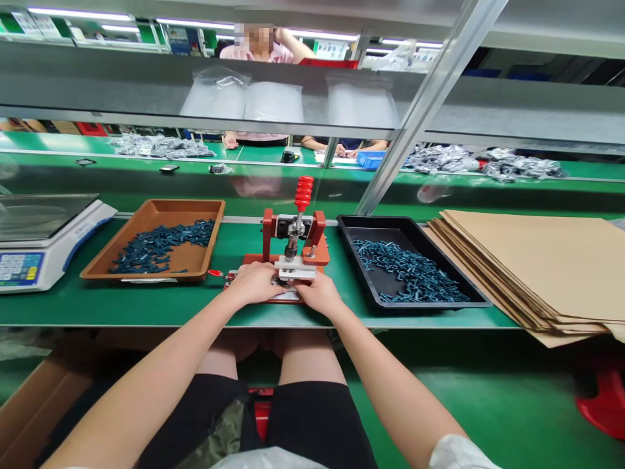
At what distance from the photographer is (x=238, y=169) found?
4.842ft

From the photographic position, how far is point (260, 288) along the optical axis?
361 millimetres

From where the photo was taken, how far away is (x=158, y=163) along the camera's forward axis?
3.717ft

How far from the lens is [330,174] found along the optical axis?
1.194 meters

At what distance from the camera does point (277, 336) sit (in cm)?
88.7

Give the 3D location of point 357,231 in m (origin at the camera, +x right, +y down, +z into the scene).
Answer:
(0.155, -0.014, 0.749)

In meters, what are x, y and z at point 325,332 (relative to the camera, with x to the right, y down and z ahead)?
(0.033, 0.353, 0.564)

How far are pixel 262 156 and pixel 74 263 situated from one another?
1.349 meters

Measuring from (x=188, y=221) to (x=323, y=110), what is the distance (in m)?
0.556

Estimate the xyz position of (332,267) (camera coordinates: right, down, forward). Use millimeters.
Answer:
(54, 121, 578)

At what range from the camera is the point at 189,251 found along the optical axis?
0.514 meters

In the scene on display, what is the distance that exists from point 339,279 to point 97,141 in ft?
16.422

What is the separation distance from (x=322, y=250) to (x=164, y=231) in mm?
478

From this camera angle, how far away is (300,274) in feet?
1.332

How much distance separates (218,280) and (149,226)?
348 millimetres

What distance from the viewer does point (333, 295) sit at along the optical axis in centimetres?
39.9

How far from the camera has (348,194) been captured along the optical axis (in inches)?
67.34
